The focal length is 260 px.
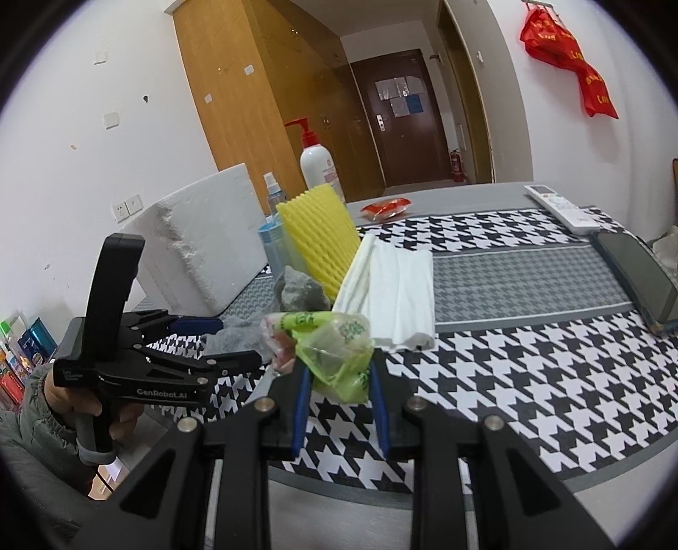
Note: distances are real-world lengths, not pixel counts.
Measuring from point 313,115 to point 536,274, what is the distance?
6.283ft

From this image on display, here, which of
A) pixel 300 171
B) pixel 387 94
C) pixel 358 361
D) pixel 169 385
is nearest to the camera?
pixel 358 361

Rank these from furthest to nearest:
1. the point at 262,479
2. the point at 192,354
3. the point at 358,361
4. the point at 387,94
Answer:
the point at 387,94
the point at 192,354
the point at 358,361
the point at 262,479

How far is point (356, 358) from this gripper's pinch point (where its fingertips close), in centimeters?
2.6

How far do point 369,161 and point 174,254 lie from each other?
3.175 m

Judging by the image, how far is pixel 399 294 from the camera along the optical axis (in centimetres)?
21.1

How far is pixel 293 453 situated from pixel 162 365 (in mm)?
143

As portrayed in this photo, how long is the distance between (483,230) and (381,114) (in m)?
3.683

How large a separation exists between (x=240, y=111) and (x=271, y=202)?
1303 mm

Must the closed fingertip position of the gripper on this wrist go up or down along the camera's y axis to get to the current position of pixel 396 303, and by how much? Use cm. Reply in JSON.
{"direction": "up", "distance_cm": 2.4}

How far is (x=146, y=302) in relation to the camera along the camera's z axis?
459mm

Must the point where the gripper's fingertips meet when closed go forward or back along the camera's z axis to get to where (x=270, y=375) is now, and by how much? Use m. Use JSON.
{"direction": "forward", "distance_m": 0.064}

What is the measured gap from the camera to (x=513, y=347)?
0.478 ft

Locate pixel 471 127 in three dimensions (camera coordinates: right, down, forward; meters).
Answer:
(1.323, -1.611, 1.980)

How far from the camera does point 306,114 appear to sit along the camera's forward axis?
1491mm

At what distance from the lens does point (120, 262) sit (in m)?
0.110

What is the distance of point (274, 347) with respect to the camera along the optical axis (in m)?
0.142

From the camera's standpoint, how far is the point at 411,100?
281.3cm

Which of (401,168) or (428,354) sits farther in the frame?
(401,168)

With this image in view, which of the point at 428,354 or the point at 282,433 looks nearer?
the point at 282,433

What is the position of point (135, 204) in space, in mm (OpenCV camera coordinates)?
(-1043, -425, 972)

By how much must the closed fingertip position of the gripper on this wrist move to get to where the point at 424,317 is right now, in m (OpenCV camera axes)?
(0.060, -0.015, 0.049)

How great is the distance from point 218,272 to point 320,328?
0.800 ft

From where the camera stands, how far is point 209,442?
61 mm

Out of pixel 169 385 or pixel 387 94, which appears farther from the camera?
pixel 387 94

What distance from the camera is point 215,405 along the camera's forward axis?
180 mm

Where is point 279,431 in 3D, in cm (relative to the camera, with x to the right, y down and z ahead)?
(-1.8, 4.3, 6.9)
